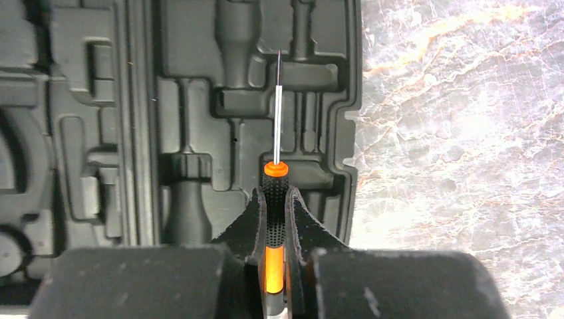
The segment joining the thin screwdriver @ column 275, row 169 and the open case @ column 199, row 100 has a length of 95 mm.
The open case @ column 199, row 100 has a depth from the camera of 197 mm.
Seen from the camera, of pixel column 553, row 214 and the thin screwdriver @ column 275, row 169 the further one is pixel column 553, row 214.
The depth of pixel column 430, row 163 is 241 mm.
